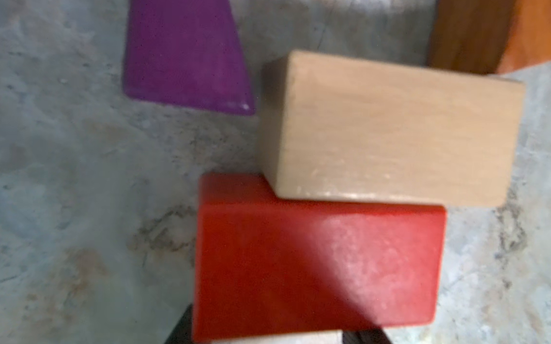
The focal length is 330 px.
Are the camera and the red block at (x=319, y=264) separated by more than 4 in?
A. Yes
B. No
B. No
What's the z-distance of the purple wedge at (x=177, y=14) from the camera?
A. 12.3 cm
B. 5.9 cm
B. 5.9 cm
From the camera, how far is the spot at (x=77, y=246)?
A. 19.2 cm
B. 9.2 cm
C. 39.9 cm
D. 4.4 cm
B. 9.2 cm
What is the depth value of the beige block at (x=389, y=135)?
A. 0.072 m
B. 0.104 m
A. 0.072 m
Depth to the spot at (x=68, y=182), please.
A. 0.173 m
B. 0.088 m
B. 0.088 m
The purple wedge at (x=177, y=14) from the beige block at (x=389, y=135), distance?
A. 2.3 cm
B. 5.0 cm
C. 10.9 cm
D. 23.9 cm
B. 5.0 cm
